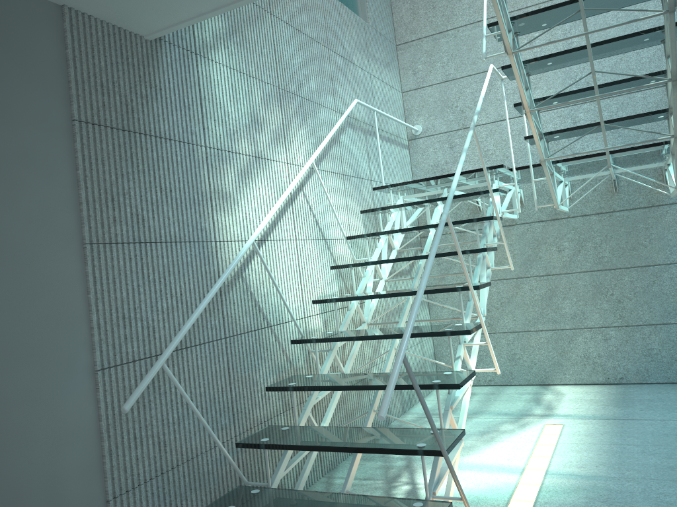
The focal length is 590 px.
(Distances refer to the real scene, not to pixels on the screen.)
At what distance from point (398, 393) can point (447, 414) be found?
1823mm

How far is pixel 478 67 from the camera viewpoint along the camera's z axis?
180 inches

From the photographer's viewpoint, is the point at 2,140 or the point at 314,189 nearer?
the point at 2,140

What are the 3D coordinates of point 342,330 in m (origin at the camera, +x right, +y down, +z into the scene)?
(0.02, 0.48, 2.88)

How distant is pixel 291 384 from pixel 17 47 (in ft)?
5.13

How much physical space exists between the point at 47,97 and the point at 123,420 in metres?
1.06

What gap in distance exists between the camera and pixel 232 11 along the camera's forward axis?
9.13 ft

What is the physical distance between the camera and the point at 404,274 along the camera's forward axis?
14.3 ft

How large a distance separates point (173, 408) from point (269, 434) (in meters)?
0.41

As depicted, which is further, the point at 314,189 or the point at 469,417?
the point at 469,417

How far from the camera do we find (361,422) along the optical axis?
343cm

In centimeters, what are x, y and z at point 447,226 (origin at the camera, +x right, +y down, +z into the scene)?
(58, -3, 314)

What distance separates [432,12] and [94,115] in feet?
11.4

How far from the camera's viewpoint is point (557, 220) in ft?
14.1

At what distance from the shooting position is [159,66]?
2284mm

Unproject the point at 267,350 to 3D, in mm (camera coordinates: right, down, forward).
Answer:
(-325, 539, 2681)

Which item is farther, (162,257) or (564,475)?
(564,475)

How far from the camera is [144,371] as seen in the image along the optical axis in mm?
2013

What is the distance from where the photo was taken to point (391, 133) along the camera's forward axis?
4500 millimetres

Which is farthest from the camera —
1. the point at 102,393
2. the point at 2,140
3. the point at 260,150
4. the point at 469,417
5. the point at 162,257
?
the point at 469,417

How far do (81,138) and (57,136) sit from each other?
9cm

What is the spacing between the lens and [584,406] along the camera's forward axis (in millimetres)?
3688

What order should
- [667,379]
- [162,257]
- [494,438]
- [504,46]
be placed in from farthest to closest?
[667,379], [494,438], [504,46], [162,257]
